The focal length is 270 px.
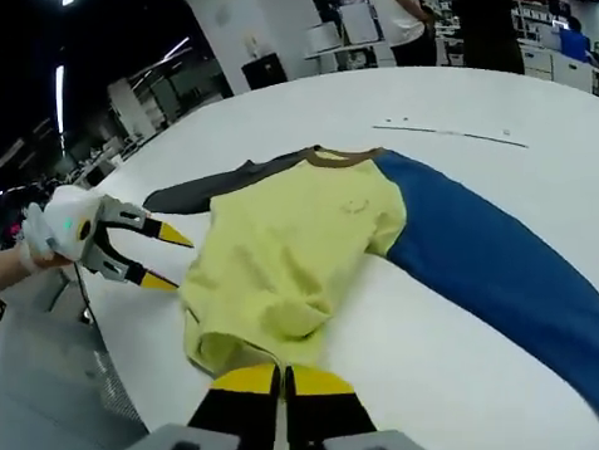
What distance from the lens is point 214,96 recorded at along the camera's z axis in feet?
13.938

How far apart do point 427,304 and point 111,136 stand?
5915mm

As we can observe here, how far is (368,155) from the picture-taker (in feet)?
1.227

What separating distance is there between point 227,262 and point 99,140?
18.789 ft

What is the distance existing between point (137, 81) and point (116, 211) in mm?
5897

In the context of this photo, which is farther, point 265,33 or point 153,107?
point 153,107

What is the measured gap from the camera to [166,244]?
1.323 ft

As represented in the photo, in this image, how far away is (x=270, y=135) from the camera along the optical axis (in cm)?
62.3

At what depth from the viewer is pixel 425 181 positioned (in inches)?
11.61

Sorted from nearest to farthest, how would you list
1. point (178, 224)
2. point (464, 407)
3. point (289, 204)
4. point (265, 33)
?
1. point (464, 407)
2. point (289, 204)
3. point (178, 224)
4. point (265, 33)

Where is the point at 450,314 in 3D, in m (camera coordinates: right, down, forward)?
(0.122, 0.069, 0.179)

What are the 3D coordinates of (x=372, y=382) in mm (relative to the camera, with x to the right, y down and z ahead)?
(55, 112, 162)

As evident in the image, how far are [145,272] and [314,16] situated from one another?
3.526 meters

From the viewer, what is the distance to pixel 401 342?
0.178 meters

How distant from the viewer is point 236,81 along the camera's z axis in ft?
9.256

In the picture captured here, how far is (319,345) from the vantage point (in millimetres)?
196

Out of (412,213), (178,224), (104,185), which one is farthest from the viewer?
(104,185)

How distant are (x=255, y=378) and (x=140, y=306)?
30.7cm

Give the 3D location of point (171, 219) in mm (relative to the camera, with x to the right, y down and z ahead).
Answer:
(-245, -13, 467)

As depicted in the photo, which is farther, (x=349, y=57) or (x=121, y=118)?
(x=121, y=118)

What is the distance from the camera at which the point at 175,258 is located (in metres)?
0.363

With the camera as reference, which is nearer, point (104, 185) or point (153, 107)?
point (104, 185)

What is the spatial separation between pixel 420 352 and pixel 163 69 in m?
5.872
